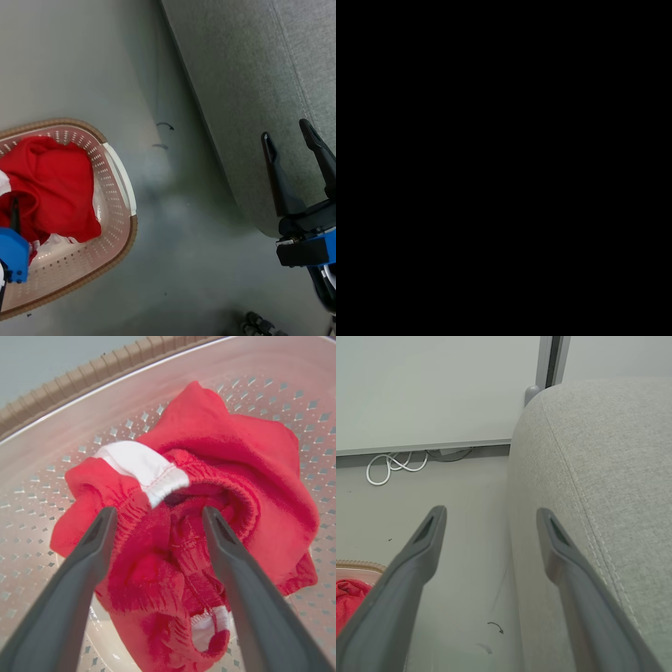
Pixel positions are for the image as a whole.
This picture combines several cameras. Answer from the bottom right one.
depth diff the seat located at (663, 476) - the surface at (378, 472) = -53.6 centimetres.
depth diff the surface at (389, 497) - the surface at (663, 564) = 50.7 centimetres.
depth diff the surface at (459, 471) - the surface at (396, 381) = 17.7 centimetres.
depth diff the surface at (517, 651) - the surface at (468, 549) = -13.8 centimetres.
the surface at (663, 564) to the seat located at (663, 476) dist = 7.6 centimetres.
